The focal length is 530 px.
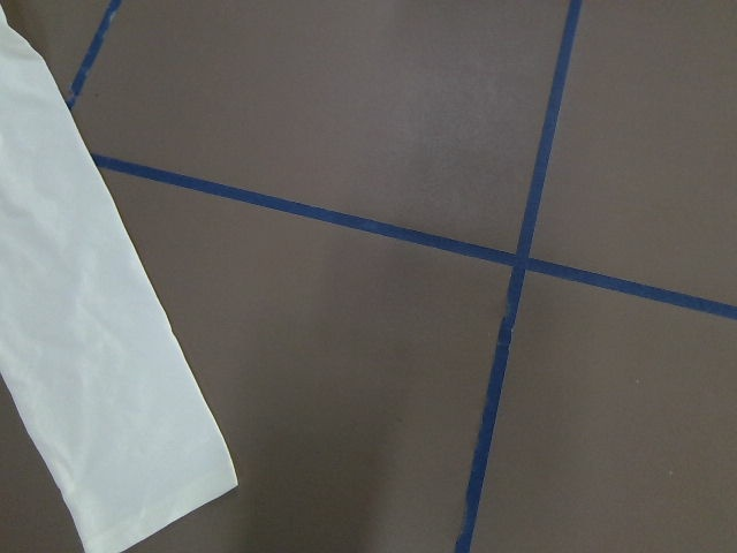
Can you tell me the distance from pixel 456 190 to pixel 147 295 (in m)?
0.254

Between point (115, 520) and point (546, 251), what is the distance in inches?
14.47

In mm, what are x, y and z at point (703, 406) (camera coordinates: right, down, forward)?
(238, 94, 379)

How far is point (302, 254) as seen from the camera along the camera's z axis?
41.6 centimetres

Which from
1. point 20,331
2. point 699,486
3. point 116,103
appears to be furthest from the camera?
point 116,103

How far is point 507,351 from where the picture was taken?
393 millimetres

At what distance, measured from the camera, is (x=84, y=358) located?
401mm

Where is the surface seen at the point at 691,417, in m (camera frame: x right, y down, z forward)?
(0.229, 0.102, 0.377)

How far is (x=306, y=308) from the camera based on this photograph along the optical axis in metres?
0.405

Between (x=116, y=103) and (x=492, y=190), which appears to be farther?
(x=116, y=103)

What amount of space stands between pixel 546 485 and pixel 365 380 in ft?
0.475

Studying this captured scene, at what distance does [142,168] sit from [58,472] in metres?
0.239

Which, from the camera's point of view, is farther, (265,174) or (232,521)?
(265,174)

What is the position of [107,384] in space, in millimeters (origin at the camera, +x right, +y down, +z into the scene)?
(-195, 81, 395)

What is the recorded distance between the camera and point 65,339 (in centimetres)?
40.4

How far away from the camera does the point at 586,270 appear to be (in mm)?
406

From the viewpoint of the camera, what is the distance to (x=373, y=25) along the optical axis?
463mm

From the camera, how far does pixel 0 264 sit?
421 millimetres

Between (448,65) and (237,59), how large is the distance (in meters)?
0.181

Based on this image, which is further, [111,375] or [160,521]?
[111,375]

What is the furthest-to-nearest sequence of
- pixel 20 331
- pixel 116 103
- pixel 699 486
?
pixel 116 103, pixel 20 331, pixel 699 486

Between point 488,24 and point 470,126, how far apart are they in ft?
0.324

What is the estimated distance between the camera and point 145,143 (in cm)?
44.4
